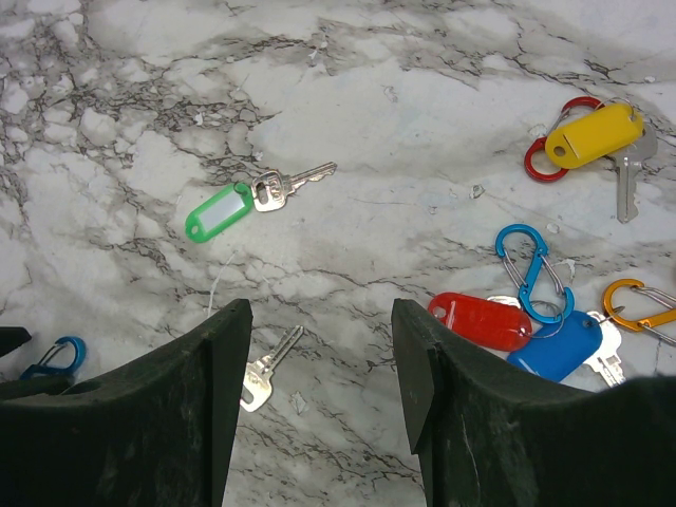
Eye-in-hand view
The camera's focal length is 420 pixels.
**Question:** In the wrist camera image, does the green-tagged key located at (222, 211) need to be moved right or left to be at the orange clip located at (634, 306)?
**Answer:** Right.

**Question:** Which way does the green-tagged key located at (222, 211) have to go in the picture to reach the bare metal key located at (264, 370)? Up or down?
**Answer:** Down.

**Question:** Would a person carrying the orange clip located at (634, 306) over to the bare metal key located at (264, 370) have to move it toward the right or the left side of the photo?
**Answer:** Left.

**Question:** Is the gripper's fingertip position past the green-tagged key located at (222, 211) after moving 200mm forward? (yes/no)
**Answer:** Yes.

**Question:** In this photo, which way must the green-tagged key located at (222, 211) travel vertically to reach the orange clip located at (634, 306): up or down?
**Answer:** Down.

